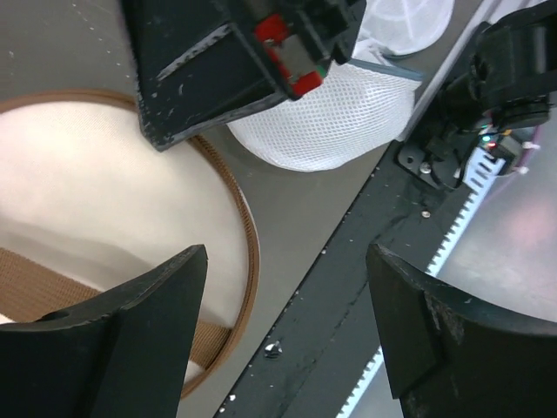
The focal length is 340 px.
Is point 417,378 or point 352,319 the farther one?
point 352,319

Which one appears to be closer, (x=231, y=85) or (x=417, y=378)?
(x=417, y=378)

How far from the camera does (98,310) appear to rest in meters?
0.08

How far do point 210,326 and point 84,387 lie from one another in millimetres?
110

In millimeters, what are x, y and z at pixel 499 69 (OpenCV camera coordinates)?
(173, -112, 268)

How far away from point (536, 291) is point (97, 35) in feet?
1.89

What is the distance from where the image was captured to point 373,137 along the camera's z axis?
1.067 feet

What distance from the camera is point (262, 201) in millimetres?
370

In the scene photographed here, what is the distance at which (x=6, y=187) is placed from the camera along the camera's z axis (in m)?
0.15

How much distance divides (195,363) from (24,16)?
0.38 m

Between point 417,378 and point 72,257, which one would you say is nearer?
point 417,378

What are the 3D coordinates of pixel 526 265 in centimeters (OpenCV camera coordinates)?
(29.7, 6.7, 40.9)

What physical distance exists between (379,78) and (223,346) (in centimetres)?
22.7

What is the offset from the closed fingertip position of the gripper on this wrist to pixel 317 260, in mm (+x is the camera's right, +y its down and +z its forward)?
(37, 38, 230)

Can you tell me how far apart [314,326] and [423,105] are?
10.95 inches

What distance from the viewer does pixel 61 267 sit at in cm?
16.8

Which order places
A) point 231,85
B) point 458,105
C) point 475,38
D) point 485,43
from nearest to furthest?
point 231,85, point 485,43, point 458,105, point 475,38

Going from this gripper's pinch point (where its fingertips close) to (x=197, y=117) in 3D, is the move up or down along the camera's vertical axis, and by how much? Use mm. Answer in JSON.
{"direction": "up", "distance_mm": 54}

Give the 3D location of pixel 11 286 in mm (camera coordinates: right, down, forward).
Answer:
(-129, 36, 159)

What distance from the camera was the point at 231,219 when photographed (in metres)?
0.16

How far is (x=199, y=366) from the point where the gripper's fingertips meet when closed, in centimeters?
7.6

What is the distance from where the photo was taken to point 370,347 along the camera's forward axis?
1.256ft

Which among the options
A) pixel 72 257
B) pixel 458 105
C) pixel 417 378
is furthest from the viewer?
pixel 458 105

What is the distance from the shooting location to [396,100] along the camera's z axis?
30.1 centimetres

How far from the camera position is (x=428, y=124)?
385mm

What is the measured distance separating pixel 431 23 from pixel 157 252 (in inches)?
15.35

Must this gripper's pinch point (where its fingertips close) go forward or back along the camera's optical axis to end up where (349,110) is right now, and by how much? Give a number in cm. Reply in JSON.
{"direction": "forward", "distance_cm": 14.5}
